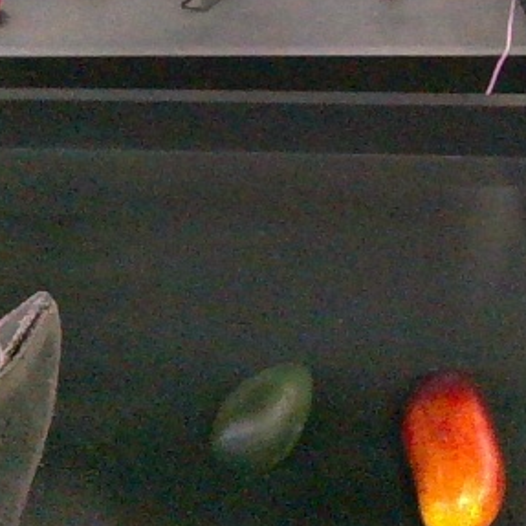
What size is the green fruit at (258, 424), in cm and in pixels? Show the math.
Actual size ≈ 8.1 cm
Endpoints: (240, 470), (284, 363)
Size in the image = √((284 − 240)² + (470 − 363)²) = 116 px
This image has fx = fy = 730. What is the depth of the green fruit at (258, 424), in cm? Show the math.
Distance = focal length × actual size ÷ size in the image = 730 × 8.1 ÷ 116 = 51.0 cm
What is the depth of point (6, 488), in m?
0.084
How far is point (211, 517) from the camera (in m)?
0.477
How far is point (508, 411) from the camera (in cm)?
54.1
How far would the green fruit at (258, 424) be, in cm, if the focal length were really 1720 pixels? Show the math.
Distance = focal length × actual size ÷ size in the image = 1720 × 8.1 ÷ 116 = 120.1 cm
